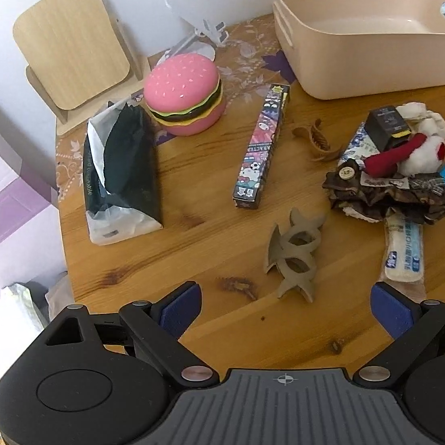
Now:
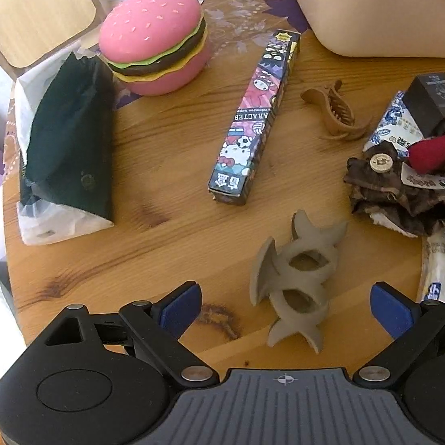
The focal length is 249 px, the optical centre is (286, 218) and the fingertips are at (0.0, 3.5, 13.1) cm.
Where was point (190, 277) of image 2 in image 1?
[222, 258]
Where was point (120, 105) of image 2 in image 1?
[159, 142]
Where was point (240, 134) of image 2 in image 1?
[251, 160]
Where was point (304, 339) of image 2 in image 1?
[302, 291]
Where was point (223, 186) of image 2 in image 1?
[243, 195]
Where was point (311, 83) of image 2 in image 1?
[299, 122]
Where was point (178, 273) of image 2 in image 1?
[212, 257]
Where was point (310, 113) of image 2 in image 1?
[299, 144]
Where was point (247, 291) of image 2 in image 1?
[261, 266]
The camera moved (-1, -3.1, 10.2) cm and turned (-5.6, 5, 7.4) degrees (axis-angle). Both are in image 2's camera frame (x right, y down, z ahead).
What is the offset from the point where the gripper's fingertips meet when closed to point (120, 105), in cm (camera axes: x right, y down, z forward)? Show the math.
Match in image 1: (159, 142)
Lens distortion: too large to triangulate
Depth by eye ≈ 17.4 cm
Right of the camera ≈ -15.3 cm
Down from the camera ≈ -10.5 cm
Offset = (right, down, depth) - fingertips = (-15.3, -10.5, 17.4) - (0.0, 3.5, 13.1) = (-15.3, -14.0, 4.3) cm
Between the fingers? no
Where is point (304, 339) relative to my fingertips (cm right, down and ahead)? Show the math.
Match in image 1: (302, 291)
Lens distortion: too large to triangulate
Depth by eye ≈ 15.7 cm
Right of the camera ≈ 1.3 cm
Down from the camera ≈ 8.3 cm
Offset = (right, down, depth) - fingertips = (1.3, 8.3, 15.7) - (0.0, 3.5, 13.1) = (1.3, 4.8, 2.6) cm
Between the fingers? no
